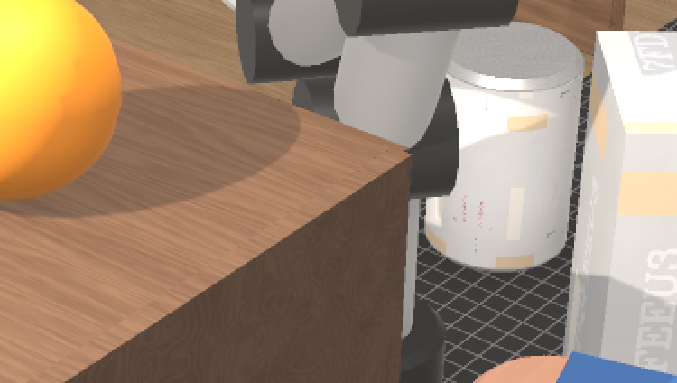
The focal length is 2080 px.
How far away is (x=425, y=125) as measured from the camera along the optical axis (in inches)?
34.39

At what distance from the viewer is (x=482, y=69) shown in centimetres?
101.5

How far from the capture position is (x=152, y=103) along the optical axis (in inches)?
24.79

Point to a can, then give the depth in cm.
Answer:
[510, 149], 102.1 cm

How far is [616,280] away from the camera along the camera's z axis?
2.831 feet

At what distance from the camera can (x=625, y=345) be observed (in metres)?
0.88

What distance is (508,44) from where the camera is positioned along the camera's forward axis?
3.414 feet
